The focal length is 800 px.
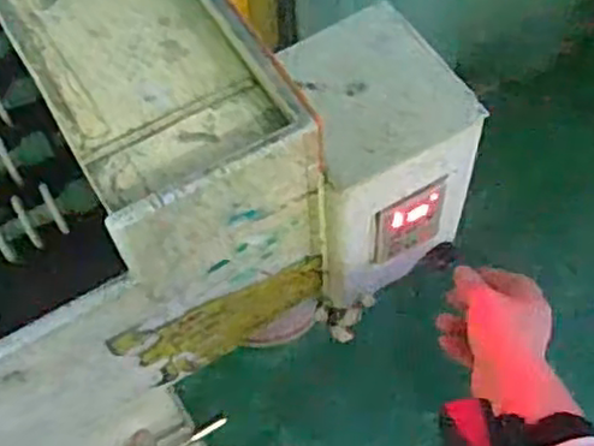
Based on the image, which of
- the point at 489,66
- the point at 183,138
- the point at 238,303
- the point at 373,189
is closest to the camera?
the point at 183,138

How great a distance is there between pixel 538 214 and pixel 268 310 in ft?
3.77

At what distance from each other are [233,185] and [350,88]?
0.449 ft

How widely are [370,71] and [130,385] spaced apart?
0.30 m

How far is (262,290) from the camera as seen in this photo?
24.85 inches

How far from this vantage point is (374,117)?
55.5 cm

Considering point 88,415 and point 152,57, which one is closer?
point 152,57

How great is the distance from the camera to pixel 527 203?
1722mm

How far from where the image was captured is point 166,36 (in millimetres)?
540

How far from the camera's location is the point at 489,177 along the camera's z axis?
1.75 metres

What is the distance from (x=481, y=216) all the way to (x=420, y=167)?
50.41 inches

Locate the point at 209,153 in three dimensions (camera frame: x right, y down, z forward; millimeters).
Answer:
(-53, -43, 489)

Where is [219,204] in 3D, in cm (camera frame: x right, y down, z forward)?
(-4.8, -1.1, 49.1)

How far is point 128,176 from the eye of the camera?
0.49 metres

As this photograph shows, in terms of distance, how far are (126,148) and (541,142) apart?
4.391 ft

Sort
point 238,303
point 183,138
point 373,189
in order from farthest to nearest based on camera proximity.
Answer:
point 238,303 → point 373,189 → point 183,138

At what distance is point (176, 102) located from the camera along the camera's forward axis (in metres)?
0.51

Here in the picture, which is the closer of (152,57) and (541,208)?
(152,57)

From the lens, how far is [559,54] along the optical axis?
1640mm

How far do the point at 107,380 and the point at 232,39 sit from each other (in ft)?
0.89

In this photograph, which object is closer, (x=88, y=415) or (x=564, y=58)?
(x=88, y=415)

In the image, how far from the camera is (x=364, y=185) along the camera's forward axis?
55.4 centimetres

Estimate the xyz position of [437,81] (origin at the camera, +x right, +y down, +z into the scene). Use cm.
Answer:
(9.9, -10.0, 55.9)
